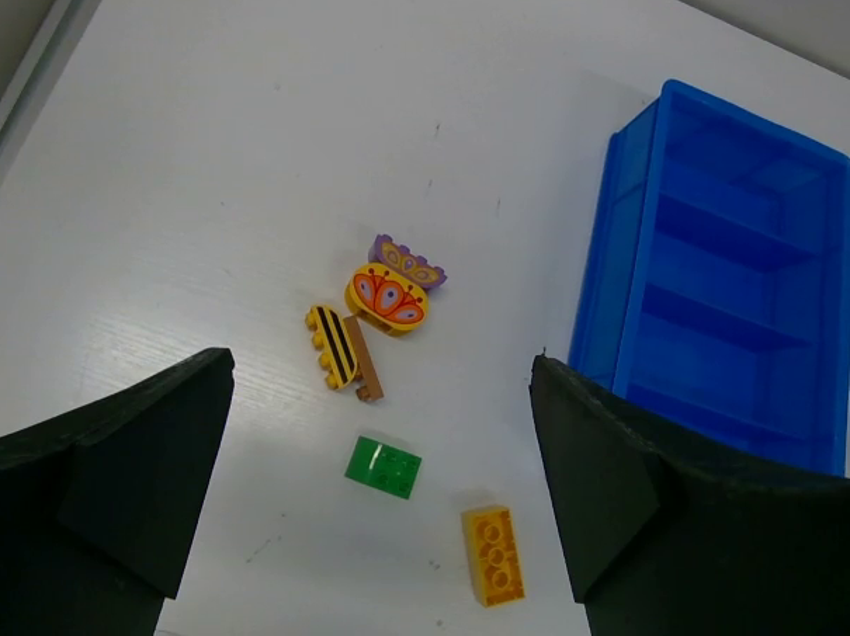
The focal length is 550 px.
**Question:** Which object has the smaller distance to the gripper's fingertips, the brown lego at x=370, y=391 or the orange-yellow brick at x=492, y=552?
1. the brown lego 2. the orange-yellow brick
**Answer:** 1

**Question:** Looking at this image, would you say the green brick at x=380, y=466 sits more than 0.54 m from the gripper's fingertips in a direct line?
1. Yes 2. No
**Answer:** 2

